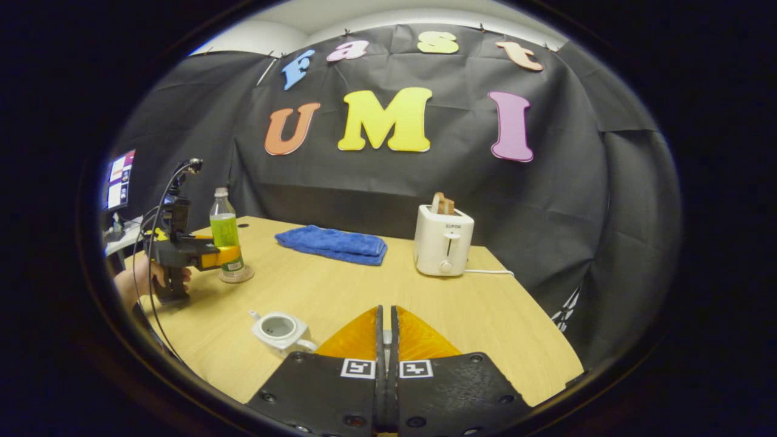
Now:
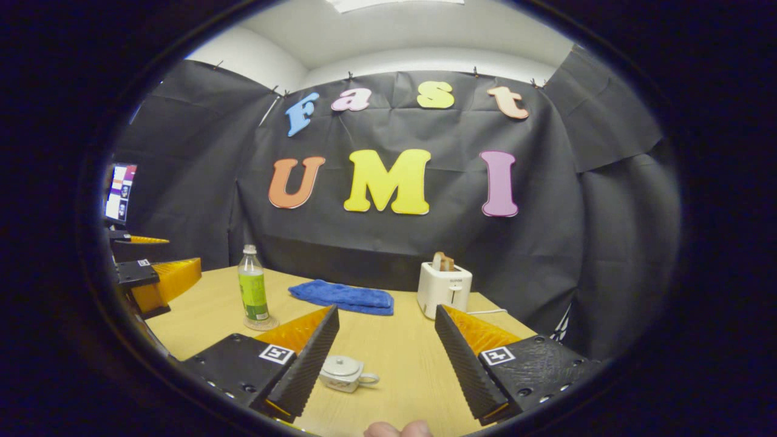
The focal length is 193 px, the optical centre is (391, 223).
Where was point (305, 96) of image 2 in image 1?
[301, 54]
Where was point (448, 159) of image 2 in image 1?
[453, 98]
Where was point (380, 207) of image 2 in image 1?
[375, 145]
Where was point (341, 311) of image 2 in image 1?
[323, 259]
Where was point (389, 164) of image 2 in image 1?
[386, 101]
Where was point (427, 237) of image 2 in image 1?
[427, 176]
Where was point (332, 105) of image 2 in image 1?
[328, 57]
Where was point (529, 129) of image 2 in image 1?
[544, 80]
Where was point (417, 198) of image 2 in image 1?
[416, 134]
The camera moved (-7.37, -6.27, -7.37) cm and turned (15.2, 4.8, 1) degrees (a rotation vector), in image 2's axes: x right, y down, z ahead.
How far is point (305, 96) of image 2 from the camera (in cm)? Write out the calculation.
In image 1: (301, 54)
Lens distortion: too large to triangulate
Depth by eye ≈ 96.8 cm
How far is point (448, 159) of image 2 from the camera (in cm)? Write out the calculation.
In image 1: (453, 98)
Lens distortion: too large to triangulate
Depth by eye ≈ 75.1 cm
